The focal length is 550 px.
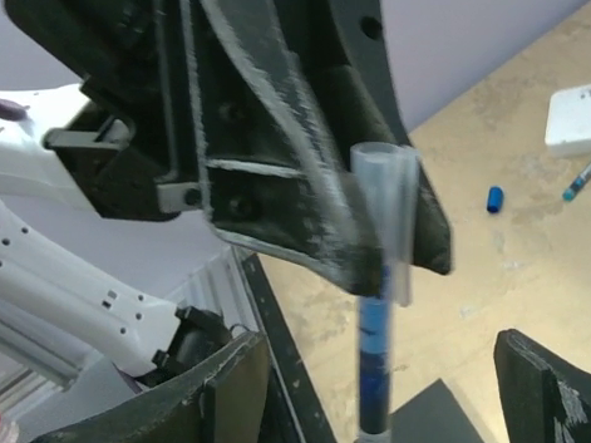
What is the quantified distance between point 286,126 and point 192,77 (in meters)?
0.049

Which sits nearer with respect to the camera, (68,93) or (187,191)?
(187,191)

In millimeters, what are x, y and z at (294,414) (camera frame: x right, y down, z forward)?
(0, 204, 583)

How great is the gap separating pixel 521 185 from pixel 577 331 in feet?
0.698

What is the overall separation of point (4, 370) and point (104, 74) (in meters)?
0.760

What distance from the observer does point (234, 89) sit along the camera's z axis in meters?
0.174

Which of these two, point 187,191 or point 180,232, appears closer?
point 187,191

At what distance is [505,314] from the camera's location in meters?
0.516

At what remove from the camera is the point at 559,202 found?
56.4cm

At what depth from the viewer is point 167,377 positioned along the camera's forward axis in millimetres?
93

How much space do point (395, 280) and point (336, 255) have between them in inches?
0.59

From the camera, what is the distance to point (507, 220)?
1.942 ft

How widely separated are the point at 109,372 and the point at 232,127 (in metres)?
0.692

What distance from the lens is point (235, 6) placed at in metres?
0.152

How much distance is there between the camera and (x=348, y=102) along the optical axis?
158mm

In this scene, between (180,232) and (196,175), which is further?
(180,232)

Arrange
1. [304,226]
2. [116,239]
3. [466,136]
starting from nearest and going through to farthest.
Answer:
[304,226] < [466,136] < [116,239]

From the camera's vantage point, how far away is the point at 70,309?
0.491 meters

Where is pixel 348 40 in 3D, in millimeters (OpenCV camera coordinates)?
(16, -53, 161)

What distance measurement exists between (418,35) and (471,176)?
23.3cm

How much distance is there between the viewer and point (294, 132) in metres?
0.139

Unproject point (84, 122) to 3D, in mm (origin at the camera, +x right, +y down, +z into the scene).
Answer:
(-113, -54, 322)

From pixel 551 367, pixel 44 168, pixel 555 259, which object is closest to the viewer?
pixel 551 367
